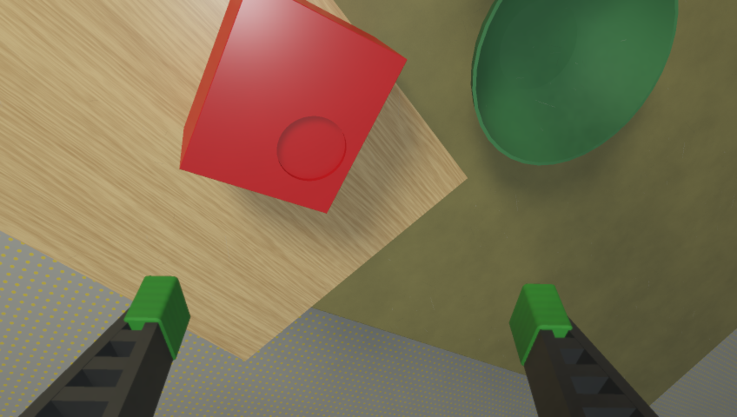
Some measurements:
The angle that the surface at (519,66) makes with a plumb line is 90°.
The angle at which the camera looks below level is 54°.
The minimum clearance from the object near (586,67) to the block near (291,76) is 6.2 centimeters.
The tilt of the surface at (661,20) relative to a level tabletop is 68°.
